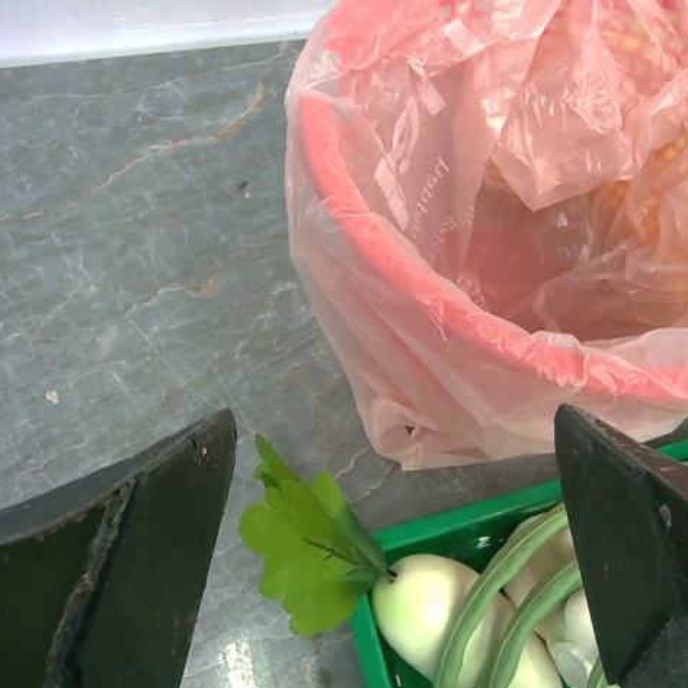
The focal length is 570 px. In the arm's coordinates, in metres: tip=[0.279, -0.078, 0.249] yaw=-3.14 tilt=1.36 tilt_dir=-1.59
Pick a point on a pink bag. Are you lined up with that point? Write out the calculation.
Pink bag: at (582, 202)
Where the gripper would land if lowered straight down: (367, 535)
Gap right in the picture ~ 0.124 m
Gap up in the picture ~ 0.188 m
Picture right, in the arm's axes = (cos(yaw), sin(yaw)) = (cos(-3.14), sin(-3.14)) = (-1.000, -0.002)
Picture up, in the arm's axes = (-sin(yaw), cos(yaw)) = (0.002, -1.000)
Move = gap right * picture right + gap up * picture up = 0.124 * (-1.000, -0.002) + 0.188 * (0.002, -1.000) = (-0.124, -0.188) m
Target = tip + move = (0.279, -0.078) + (-0.124, -0.188) = (0.155, -0.266) m
Distance to move = sqrt((-0.124)**2 + (-0.188)**2) = 0.225 m
Lined up (within 0.02 m)? 0.225 >= 0.02, so no
